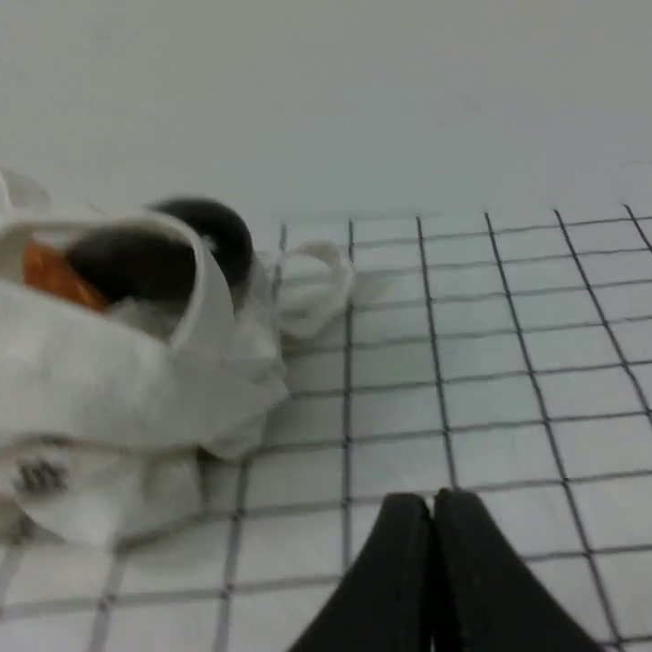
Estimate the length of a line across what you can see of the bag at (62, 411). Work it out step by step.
Real span: about 13.0 cm
Endpoints: (37, 523), (107, 215)
Apparent span = sqrt((107 - 37)^2 + (523 - 215)^2) = 316 px
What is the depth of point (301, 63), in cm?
50.5
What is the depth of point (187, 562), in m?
0.34
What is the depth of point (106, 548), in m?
0.35
